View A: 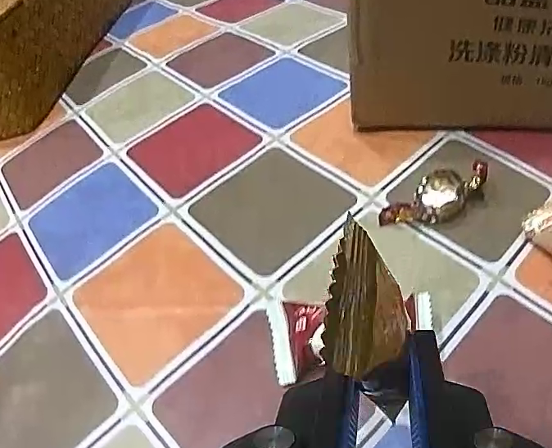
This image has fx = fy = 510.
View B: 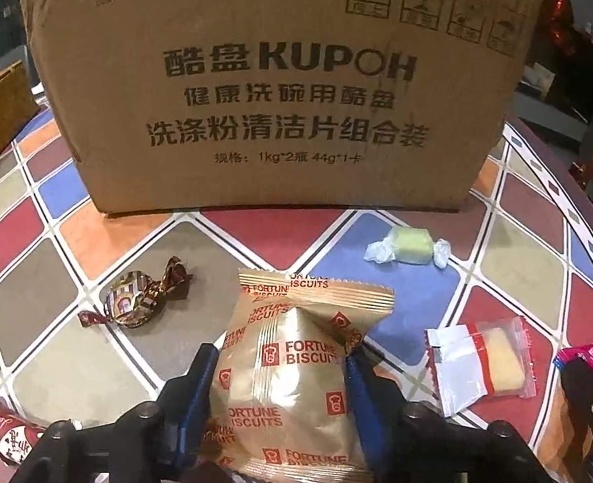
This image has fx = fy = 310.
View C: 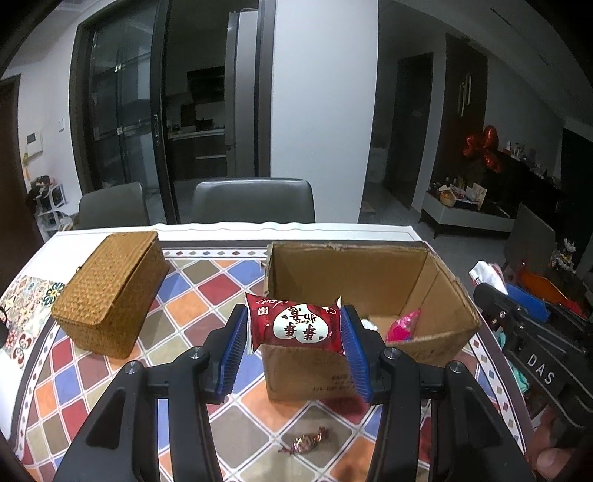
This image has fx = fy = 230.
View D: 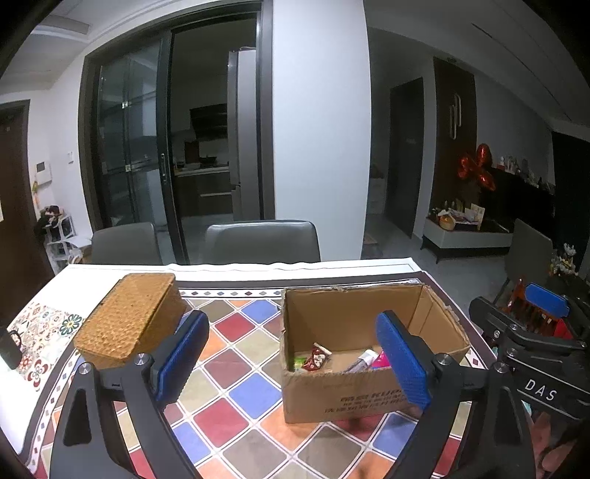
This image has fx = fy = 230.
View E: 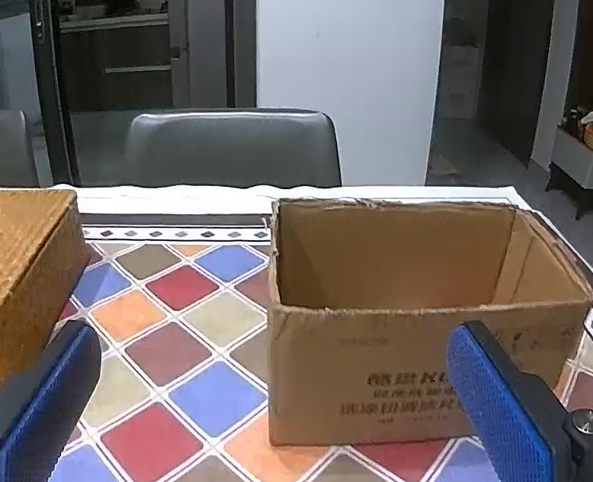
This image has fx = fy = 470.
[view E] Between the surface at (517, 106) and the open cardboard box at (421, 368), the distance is three hundred three centimetres.
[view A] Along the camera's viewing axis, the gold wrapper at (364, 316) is nine centimetres out.
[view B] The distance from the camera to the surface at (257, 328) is nine centimetres.
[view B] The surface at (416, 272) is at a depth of fifteen centimetres.
